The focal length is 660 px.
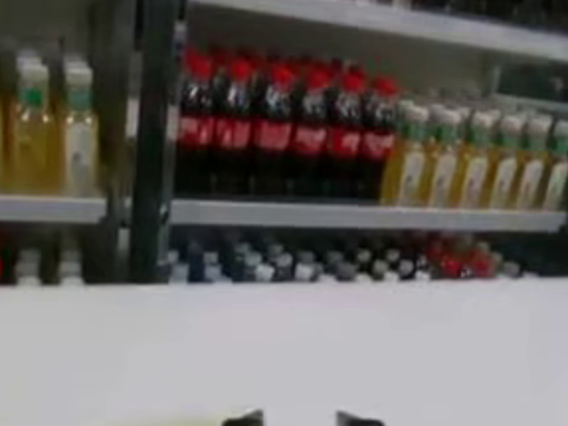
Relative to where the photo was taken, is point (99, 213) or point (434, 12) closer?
point (99, 213)

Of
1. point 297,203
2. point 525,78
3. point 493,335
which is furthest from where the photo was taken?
point 525,78

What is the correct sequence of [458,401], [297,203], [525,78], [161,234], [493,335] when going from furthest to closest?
1. [525,78]
2. [297,203]
3. [161,234]
4. [493,335]
5. [458,401]

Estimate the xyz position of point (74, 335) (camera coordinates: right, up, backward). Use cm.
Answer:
(-15.9, -9.3, -48.4)

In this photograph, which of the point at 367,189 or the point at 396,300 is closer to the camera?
the point at 396,300

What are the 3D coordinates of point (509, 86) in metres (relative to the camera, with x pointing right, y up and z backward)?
(0.555, 0.308, -1.657)

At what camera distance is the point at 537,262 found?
5.035 feet

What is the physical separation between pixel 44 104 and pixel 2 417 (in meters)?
0.72

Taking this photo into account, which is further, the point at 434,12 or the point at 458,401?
the point at 434,12

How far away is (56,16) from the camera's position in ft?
4.09

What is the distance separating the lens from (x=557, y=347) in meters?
0.61

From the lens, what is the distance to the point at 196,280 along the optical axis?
1262 mm

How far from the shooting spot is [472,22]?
1.24 meters

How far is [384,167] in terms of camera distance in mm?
1290

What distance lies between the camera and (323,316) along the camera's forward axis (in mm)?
593

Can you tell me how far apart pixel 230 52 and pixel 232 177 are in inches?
12.78

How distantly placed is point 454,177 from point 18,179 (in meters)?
0.82

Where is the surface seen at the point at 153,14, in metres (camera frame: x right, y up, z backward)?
(-0.181, 0.271, -0.923)

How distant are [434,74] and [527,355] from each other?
1.14 metres

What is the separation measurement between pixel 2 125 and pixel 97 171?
15.8cm

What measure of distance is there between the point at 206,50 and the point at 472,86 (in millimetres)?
712

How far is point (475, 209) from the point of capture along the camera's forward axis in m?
1.37

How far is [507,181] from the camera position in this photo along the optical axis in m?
1.38
